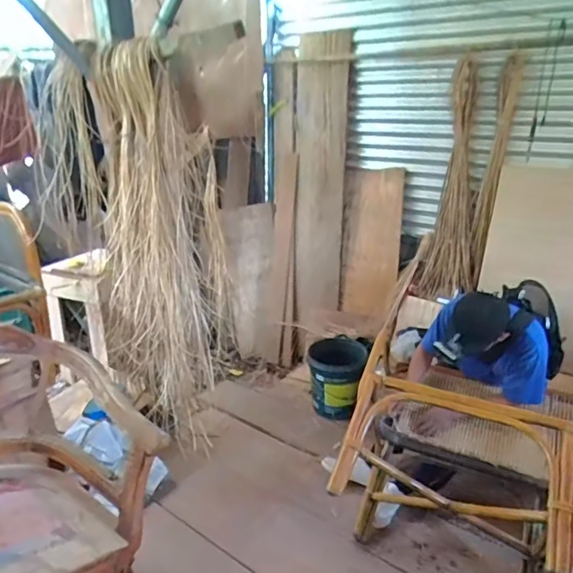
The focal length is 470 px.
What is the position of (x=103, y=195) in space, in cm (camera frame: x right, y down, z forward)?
(-68.1, -34.0, 176.5)

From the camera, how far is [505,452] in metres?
1.58

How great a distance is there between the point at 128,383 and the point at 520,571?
1570 millimetres

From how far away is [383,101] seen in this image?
7.900 ft

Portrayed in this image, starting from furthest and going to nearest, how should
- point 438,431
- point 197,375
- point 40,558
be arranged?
point 197,375 > point 438,431 > point 40,558

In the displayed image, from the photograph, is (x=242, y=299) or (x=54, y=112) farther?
(x=242, y=299)

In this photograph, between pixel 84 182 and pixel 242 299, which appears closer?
pixel 84 182

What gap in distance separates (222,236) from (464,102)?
143.8 cm

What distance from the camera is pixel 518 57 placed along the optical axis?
2.05m

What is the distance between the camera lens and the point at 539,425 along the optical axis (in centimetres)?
118.7

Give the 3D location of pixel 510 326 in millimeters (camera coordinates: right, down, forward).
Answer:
(765, 136, 1613)

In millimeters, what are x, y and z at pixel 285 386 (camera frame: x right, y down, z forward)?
(-5, 526, 2492)

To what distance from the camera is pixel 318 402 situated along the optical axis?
2.20 m

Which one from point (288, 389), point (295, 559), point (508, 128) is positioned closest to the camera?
point (295, 559)

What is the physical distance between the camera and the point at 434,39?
7.230 ft

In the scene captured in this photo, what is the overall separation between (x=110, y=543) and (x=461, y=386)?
49.95 inches

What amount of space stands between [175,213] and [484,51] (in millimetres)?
1525

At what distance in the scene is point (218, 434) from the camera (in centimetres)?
204.2

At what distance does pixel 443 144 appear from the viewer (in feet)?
7.54

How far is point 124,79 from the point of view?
153.2 cm

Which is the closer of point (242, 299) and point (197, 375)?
point (197, 375)

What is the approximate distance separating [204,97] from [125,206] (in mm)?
1332

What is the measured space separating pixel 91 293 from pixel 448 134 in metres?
1.91
